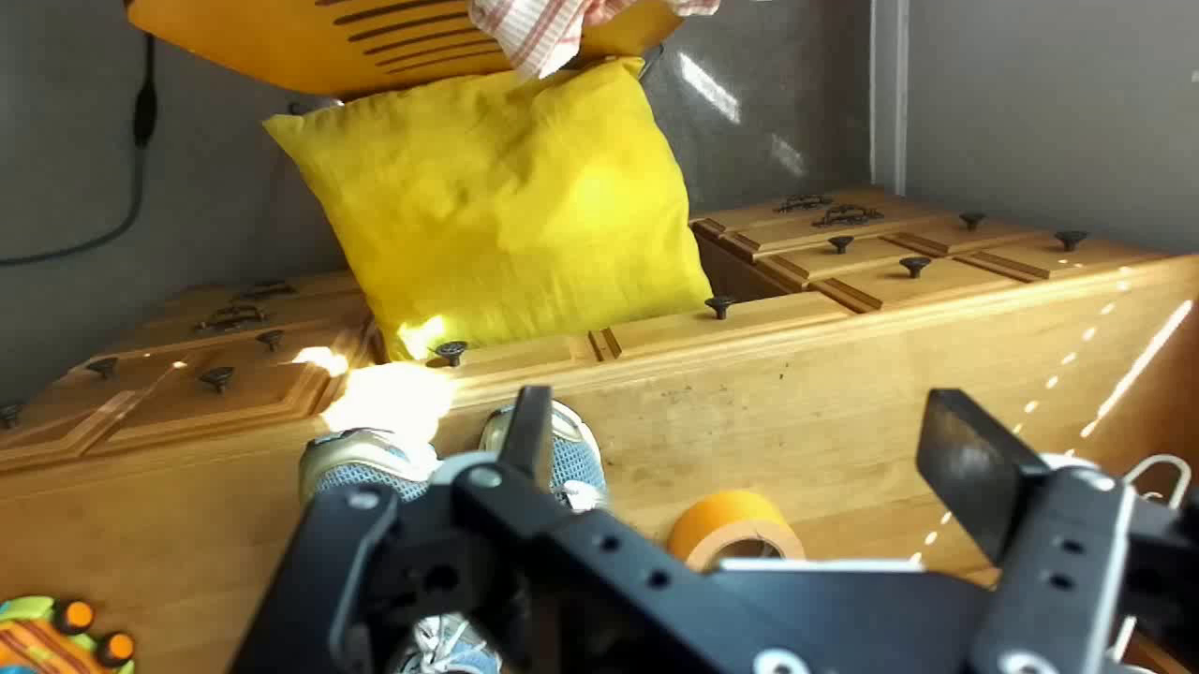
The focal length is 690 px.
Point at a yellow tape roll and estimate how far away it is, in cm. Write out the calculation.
Location: (734, 518)
Opposite edges: (669, 536), (786, 523)
Size in the image = sqrt((786 - 669)^2 + (536 - 523)^2) = 118 px
Real size: about 10.8 cm
Depth = focal length * real size / size in the image = 690 * 10.8 / 118 = 63.2 cm
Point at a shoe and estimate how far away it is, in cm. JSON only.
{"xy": [576, 466], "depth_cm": 54.9}
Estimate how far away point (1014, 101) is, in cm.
98.5
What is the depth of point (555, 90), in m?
0.758
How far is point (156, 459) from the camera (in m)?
0.553
